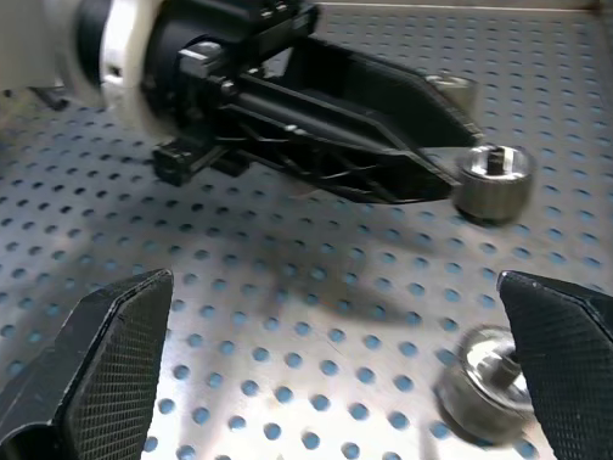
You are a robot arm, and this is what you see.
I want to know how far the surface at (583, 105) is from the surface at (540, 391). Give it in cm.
around 25.1 cm
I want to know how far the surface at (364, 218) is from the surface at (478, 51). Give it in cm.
around 16.8 cm
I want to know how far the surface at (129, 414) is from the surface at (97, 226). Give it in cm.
around 19.6 cm
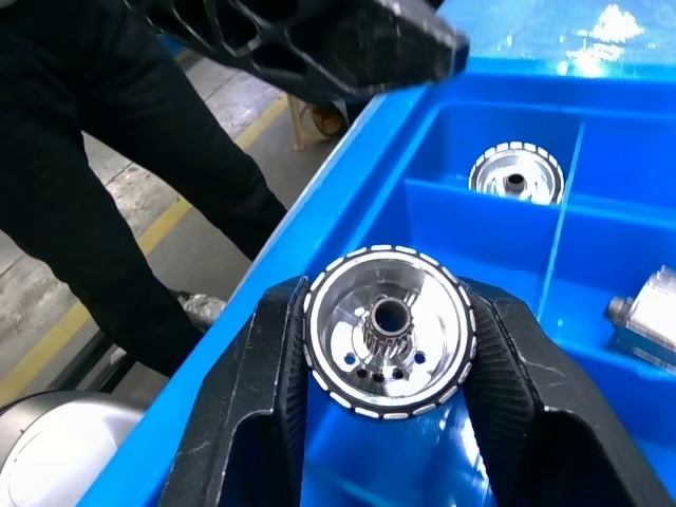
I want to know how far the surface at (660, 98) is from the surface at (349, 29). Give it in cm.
around 13.6 cm
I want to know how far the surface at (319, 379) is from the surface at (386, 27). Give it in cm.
around 6.2 cm
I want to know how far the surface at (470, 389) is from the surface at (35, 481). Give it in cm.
around 27.9 cm
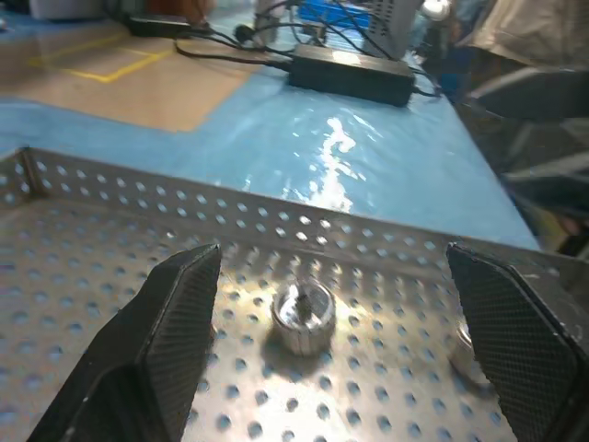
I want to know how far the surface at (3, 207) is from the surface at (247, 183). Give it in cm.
around 17.4 cm
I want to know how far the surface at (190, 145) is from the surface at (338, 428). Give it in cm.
around 28.8 cm
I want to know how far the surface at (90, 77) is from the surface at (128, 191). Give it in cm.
around 30.8 cm
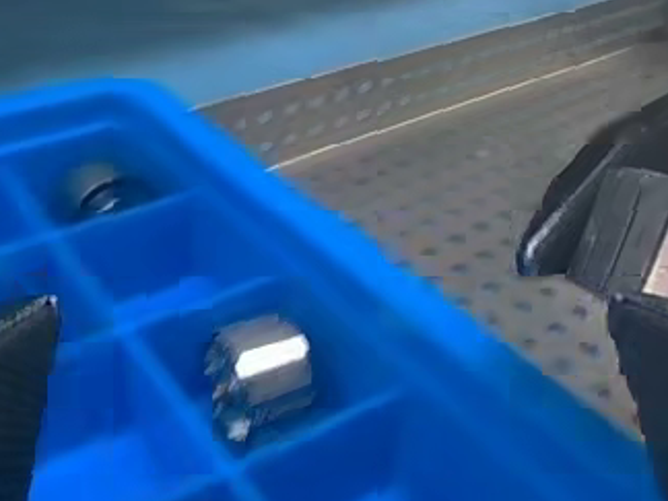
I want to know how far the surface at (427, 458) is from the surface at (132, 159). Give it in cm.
around 16.6 cm
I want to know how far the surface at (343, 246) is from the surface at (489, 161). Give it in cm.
around 19.0 cm
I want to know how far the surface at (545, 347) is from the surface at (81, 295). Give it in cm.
around 15.2 cm
